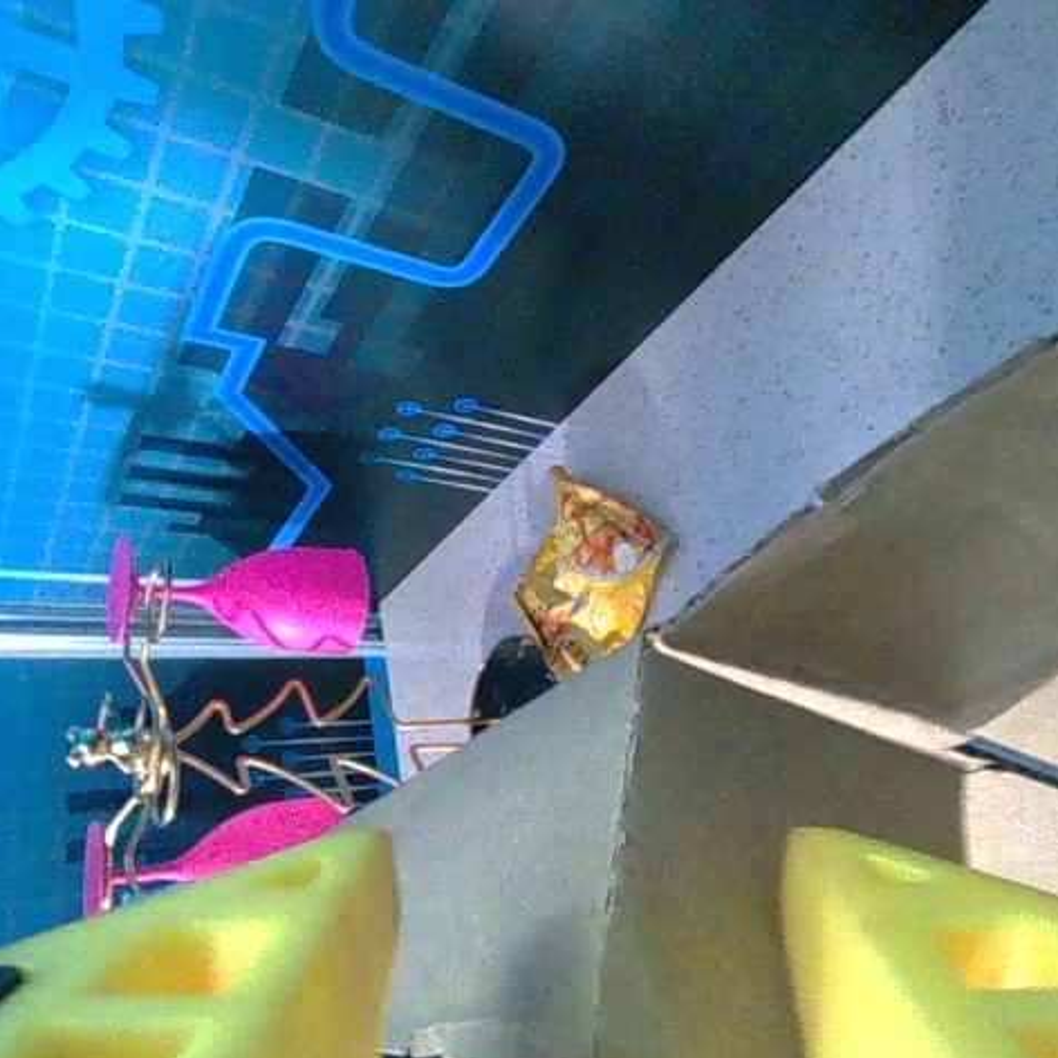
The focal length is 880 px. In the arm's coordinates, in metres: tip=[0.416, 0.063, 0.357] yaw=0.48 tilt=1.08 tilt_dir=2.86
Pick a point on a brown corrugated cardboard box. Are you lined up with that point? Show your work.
Brown corrugated cardboard box: pixel (1003, 662)
Where the gripper would land if it went straight down: (587, 872)
Offset right in the image: about 0.024 m
Offset up in the image: about 0.022 m
Image right, in the arm's axes = (cos(yaw), sin(yaw)) = (cos(0.48), sin(0.48)) = (0.887, 0.462)
Image up, in the arm's axes = (-sin(yaw), cos(yaw)) = (-0.462, 0.887)
Move = offset right * image right + offset up * image up = 0.024 * (0.887, 0.462) + 0.022 * (-0.462, 0.887) = (0.011, 0.031) m
Goal = tip + move = (0.416, 0.063) + (0.011, 0.031) = (0.427, 0.094) m
Length of the move = sqrt(0.011^2 + 0.031^2) = 0.033 m
Lined up (within 0.02 m)? 0.033 >= 0.02, so no
